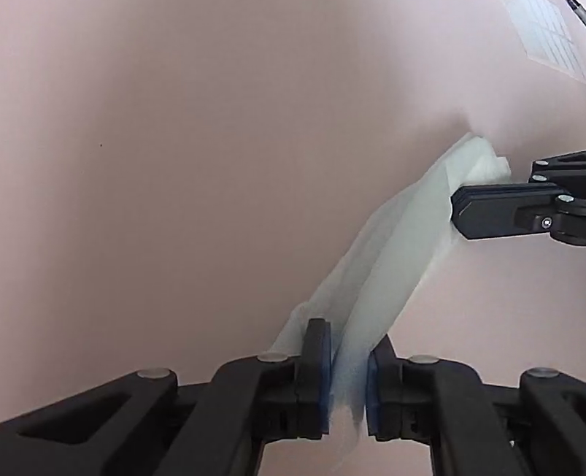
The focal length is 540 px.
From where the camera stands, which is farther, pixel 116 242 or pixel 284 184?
pixel 284 184

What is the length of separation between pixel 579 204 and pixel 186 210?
158mm

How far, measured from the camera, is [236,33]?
197 millimetres

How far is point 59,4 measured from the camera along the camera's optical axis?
157mm

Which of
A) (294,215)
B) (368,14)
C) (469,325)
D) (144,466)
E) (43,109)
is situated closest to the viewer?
(144,466)

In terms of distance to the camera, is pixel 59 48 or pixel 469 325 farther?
pixel 469 325

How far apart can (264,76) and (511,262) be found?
0.150m

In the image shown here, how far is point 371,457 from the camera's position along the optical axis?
17.2cm

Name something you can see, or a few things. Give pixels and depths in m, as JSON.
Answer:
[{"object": "pink table", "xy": [161, 111], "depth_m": 0.169}, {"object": "white grid sheet", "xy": [541, 34], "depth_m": 0.378}]

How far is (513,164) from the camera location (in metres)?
0.282

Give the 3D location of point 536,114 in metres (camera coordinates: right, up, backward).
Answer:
(0.156, 0.078, -0.321)

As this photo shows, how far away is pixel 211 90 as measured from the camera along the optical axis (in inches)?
7.19

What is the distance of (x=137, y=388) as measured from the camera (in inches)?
3.69

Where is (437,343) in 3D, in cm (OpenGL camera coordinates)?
(5.6, -4.2, -20.7)

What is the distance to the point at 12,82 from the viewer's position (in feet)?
0.464

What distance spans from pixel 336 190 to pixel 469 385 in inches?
4.56

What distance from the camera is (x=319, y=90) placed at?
213 millimetres

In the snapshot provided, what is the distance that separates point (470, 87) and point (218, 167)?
17.4cm
